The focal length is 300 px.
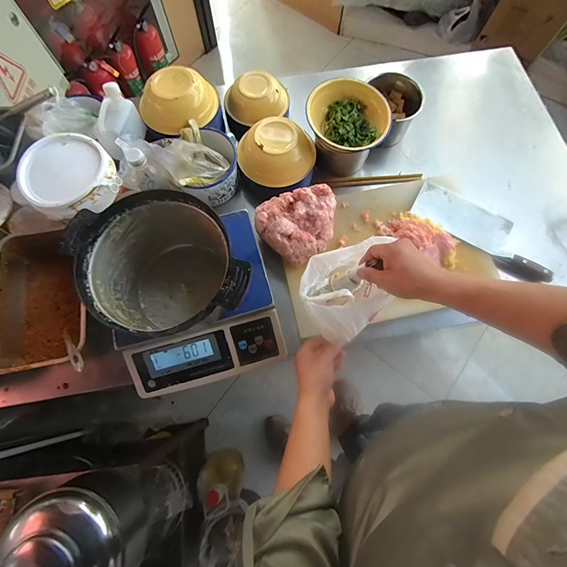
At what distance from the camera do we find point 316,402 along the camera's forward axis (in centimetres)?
46.7

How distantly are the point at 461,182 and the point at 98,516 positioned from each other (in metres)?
1.04

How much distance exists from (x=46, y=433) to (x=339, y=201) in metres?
1.03

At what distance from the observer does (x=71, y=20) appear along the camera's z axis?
1393 mm

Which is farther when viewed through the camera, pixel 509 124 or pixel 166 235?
pixel 509 124

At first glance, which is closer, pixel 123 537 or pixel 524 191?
pixel 123 537

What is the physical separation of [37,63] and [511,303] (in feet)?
5.39

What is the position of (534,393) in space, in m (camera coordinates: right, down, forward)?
(1.018, 0.445, 1.257)

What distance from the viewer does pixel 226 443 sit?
1.25 m

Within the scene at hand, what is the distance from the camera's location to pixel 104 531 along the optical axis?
0.53 meters

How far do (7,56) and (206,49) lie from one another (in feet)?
4.27

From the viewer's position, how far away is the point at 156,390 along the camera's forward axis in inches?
23.74

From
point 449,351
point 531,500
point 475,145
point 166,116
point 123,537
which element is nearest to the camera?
point 531,500

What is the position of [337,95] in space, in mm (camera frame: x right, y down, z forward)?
(130, -462, 733)

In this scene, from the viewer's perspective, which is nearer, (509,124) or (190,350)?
(190,350)

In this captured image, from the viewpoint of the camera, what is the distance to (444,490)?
23.1 cm

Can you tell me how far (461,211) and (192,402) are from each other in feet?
3.94

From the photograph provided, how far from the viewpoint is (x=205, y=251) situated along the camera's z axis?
0.61 metres

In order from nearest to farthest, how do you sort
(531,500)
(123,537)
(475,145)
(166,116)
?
1. (531,500)
2. (123,537)
3. (166,116)
4. (475,145)

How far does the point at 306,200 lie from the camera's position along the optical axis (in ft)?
2.13

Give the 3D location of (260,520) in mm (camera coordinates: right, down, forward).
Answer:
(-26, 263, 342)

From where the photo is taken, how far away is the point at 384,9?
6.193ft

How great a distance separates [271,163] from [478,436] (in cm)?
63.9
